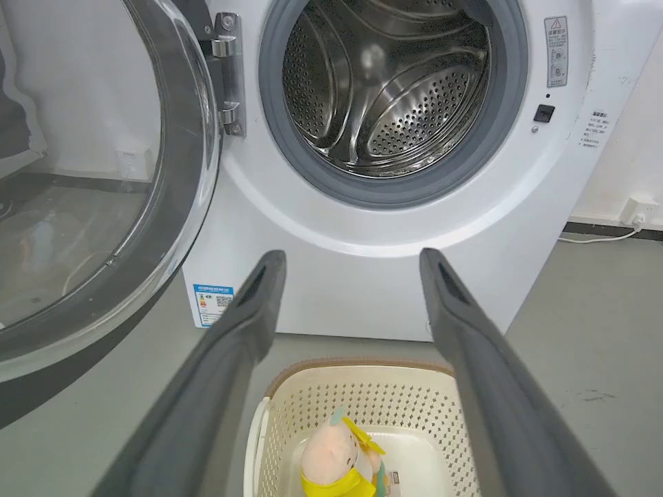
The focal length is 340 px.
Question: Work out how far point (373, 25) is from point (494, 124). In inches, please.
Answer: 15.0

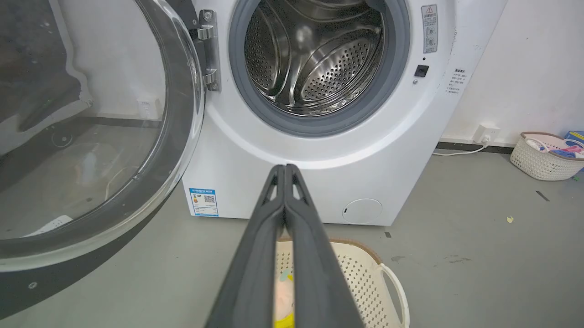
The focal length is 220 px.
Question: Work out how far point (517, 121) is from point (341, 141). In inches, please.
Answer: 46.0

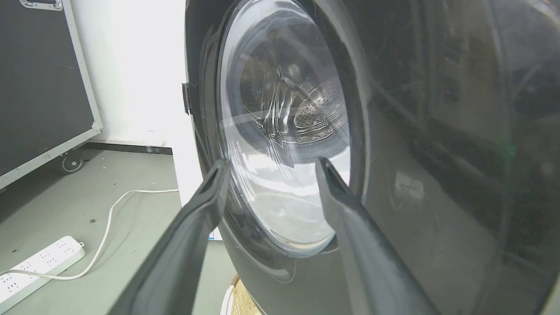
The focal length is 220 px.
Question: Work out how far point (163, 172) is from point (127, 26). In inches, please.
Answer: 25.4

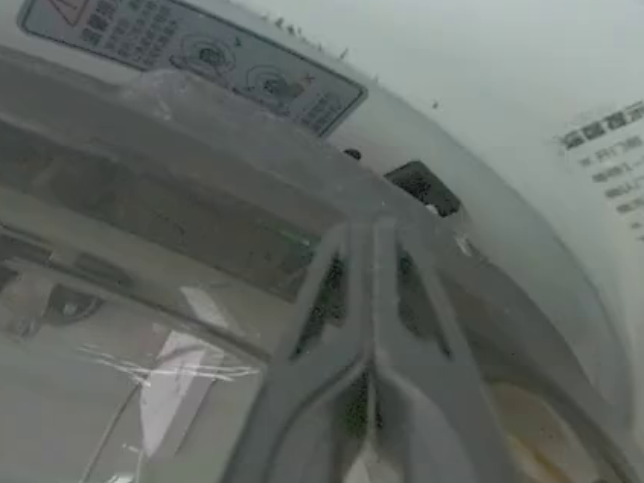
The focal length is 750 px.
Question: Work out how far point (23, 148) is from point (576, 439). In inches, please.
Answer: 5.5

